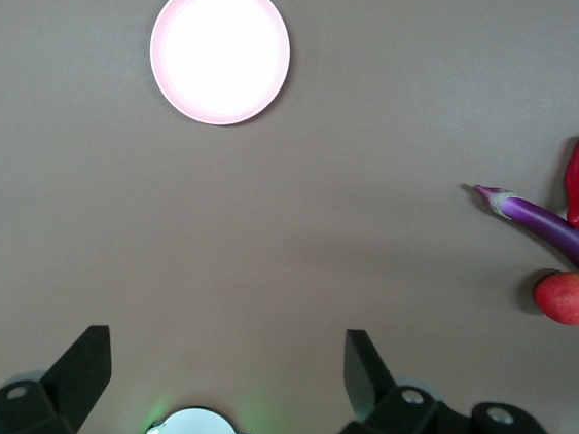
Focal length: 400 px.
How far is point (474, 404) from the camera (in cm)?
67.7
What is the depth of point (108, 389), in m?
0.706
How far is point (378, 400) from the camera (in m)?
0.113
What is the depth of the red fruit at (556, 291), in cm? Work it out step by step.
Real size ≈ 7.2 cm
Opposite edges: (556, 273), (556, 321)
Apparent size = 321 - 273 = 48 px
Distance from the camera = focal length × real size / apparent size = 400 × 7.2 / 48 = 60.0 cm
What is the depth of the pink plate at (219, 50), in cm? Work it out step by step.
Real size ≈ 19.8 cm
Opposite edges: (150, 51), (289, 51)
Apparent size = 289 - 150 = 139 px
Distance from the camera = focal length × real size / apparent size = 400 × 19.8 / 139 = 57.0 cm
